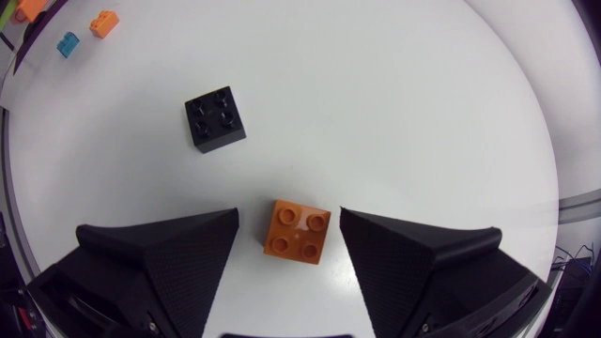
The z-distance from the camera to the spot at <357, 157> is 145 mm.
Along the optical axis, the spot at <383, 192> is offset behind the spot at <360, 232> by 48 mm.
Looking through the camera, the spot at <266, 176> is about 135 mm away.
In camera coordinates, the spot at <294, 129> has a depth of 145 mm.
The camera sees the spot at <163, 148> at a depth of 131 mm.
